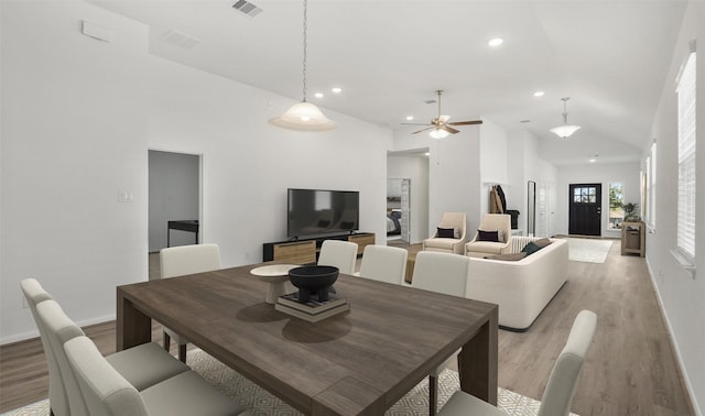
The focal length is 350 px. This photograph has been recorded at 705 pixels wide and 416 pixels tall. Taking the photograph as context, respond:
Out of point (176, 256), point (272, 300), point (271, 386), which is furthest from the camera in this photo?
point (176, 256)

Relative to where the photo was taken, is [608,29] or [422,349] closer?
[422,349]

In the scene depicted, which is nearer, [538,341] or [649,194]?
[538,341]

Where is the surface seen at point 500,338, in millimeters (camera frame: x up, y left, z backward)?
(-1169, -1326, -3143)

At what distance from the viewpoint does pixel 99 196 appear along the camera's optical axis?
3422mm

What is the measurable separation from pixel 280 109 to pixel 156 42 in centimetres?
218

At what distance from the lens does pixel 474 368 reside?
63.4 inches

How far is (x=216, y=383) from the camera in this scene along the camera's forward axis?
7.71 ft

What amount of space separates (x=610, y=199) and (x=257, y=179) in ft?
39.3

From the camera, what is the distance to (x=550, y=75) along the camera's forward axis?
493 cm

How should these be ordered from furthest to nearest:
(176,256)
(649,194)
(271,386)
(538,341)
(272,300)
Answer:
(649,194), (538,341), (176,256), (272,300), (271,386)

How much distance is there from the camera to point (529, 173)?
30.0 feet

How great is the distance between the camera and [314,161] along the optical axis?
6.62 meters

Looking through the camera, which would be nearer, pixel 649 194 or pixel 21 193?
pixel 21 193

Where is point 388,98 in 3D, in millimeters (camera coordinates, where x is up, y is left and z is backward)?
(1897, -619, -6074)

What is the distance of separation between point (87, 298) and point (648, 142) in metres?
8.90

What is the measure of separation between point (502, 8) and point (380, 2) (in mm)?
1130

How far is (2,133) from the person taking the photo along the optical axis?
2891 millimetres

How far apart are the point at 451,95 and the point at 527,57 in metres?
1.63

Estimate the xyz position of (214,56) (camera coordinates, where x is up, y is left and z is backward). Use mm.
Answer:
(1898, 1732, -4398)

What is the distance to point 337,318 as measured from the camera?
1.50 m

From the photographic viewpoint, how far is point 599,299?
439 centimetres

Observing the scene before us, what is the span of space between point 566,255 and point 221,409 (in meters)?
5.16
